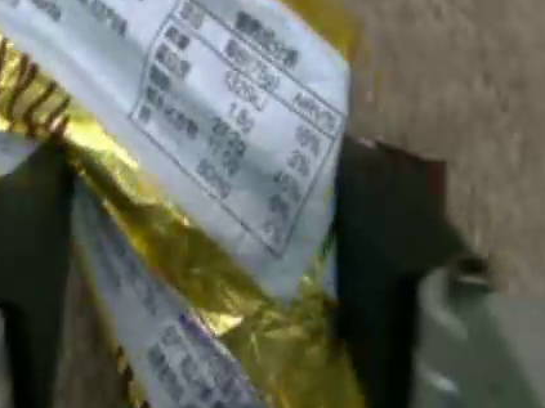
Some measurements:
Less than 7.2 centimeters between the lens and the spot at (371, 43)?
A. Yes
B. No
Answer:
B.
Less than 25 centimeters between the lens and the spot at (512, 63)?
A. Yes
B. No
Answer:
A.
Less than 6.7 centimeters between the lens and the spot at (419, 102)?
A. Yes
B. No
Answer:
B.
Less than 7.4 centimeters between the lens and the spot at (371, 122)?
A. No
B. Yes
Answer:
A.
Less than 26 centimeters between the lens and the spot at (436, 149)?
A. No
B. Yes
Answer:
B.
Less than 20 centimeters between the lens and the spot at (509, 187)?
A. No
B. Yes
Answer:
B.
